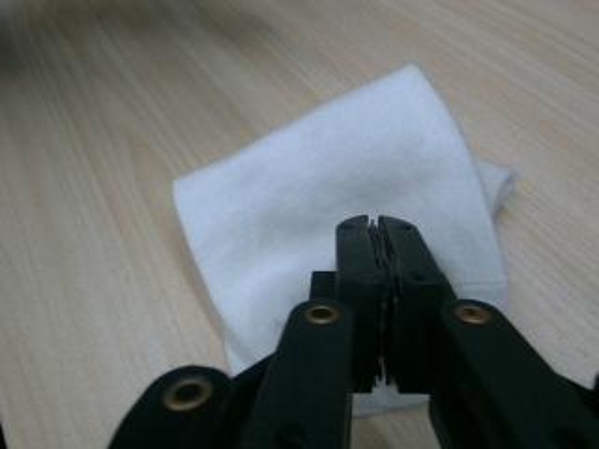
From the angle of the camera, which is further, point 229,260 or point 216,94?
point 216,94

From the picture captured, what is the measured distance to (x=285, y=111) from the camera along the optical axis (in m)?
0.155

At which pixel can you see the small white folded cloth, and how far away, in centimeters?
[343,188], 11.3 centimeters

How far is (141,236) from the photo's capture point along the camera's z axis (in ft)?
0.451

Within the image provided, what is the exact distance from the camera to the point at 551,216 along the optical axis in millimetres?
116

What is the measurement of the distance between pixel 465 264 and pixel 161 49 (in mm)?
162

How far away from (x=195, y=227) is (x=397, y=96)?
0.069 m

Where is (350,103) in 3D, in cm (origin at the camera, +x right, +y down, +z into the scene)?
(1.5, -3.6, 11.9)

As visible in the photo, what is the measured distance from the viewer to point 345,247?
83 mm

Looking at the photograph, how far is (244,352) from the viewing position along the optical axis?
0.095 meters

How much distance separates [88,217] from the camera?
14.5 cm

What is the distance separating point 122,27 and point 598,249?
21.5cm

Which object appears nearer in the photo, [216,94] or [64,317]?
[64,317]

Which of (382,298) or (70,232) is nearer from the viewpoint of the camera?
(382,298)

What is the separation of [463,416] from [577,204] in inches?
3.56

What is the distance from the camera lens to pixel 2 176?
0.161m

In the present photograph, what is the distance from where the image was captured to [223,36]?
18.3 centimetres

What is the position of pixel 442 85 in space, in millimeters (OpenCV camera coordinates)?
(54, -52, 148)
